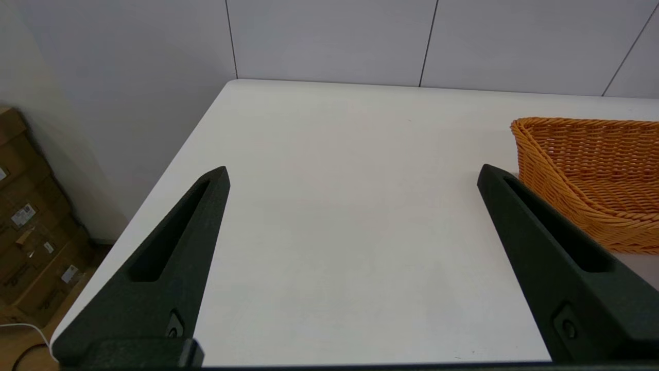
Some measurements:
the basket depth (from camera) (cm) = 46.7
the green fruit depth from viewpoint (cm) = No green fruit in view.
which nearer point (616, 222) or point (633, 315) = point (633, 315)
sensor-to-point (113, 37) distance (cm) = 64.2
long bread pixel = Not in frame.
